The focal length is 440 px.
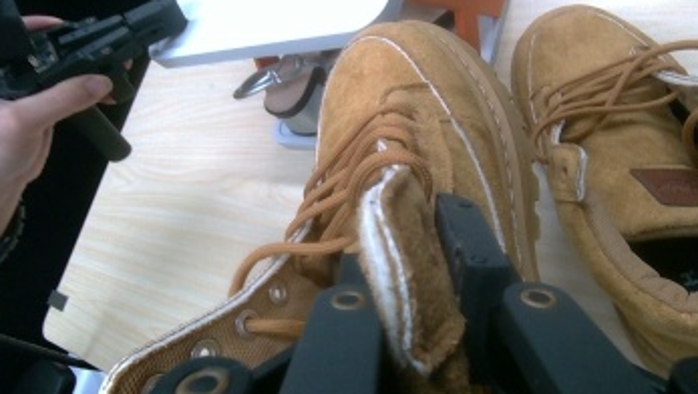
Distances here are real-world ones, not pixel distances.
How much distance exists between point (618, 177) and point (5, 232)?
449 mm

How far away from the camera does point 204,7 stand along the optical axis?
364 mm

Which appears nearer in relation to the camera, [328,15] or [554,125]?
[554,125]

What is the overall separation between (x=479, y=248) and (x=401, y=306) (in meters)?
0.02

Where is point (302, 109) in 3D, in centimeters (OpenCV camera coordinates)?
(-4.5, -8.7, 43.9)

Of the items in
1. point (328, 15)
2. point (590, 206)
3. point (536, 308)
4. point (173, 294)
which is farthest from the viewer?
point (173, 294)

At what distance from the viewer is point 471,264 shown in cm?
7.6

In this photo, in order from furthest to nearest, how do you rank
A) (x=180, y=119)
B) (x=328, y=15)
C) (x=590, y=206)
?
(x=180, y=119) → (x=328, y=15) → (x=590, y=206)

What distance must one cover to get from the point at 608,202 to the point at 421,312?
0.556 ft

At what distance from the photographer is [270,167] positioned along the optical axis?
1.685 ft

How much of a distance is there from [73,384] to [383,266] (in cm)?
61.7

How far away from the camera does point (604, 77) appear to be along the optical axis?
0.25m

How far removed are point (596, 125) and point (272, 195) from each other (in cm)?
34.3

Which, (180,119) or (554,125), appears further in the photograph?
(180,119)

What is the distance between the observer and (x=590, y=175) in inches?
8.65

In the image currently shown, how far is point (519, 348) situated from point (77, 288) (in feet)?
2.35

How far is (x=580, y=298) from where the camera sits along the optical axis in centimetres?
29.7

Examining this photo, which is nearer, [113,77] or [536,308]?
[536,308]

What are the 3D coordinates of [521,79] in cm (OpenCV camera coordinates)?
(12.8, -8.7, 31.4)

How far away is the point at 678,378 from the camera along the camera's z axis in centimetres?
5.3

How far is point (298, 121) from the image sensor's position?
459 millimetres

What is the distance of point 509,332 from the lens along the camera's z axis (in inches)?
2.62

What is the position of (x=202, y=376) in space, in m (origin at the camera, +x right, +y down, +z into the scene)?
(-0.020, 0.024, 0.060)
